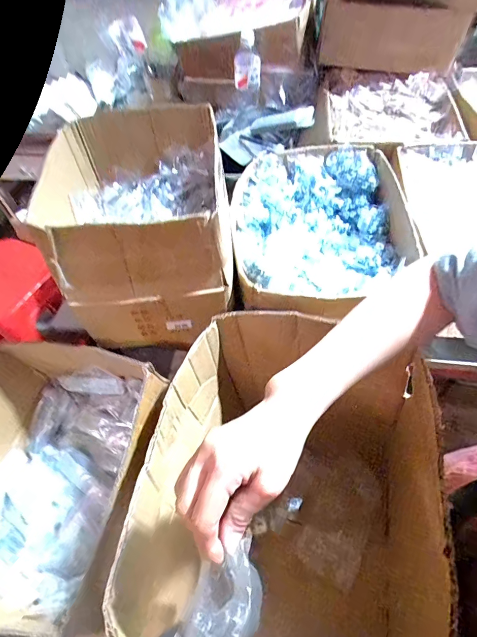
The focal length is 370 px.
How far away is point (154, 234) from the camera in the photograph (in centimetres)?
47.7

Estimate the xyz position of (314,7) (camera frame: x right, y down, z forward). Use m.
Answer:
(0.176, -0.715, 0.849)

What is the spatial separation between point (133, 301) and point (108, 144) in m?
0.327

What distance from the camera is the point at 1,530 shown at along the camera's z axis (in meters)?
0.629

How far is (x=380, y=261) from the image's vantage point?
0.626 meters

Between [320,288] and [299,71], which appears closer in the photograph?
[320,288]

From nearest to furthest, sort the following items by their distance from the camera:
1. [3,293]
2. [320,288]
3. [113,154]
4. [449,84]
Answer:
1. [320,288]
2. [113,154]
3. [449,84]
4. [3,293]

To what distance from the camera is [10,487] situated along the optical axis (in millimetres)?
653

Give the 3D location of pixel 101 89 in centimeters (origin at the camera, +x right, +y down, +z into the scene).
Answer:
(-39.9, -66.9, 107.7)

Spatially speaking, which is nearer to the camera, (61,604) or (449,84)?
(61,604)

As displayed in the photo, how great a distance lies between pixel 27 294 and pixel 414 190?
1.091 meters

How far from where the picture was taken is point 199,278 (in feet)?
1.722

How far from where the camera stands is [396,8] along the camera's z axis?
65.9 cm

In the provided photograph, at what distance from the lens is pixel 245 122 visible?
2.813ft

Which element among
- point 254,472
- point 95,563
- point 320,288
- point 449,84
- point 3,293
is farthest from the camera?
point 3,293

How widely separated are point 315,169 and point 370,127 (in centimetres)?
16.4

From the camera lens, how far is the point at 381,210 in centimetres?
66.6

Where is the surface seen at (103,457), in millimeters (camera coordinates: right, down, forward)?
(-248, 256, 680)

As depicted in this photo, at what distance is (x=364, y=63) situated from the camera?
3.285ft

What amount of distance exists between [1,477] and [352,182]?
2.734 feet

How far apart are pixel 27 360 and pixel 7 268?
0.648m

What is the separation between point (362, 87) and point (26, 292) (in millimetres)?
1090
